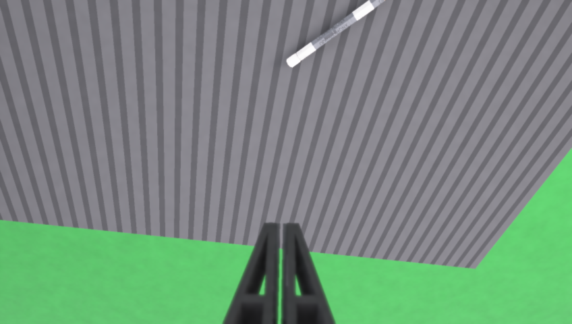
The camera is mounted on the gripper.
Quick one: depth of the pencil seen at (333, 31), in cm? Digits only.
30.6
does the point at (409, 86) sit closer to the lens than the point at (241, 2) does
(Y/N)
N
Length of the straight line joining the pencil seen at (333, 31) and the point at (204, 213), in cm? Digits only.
24.8
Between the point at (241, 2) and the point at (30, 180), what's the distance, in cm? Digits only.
29.3
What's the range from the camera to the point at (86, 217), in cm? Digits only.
44.2
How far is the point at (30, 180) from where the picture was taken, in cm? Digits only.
40.6
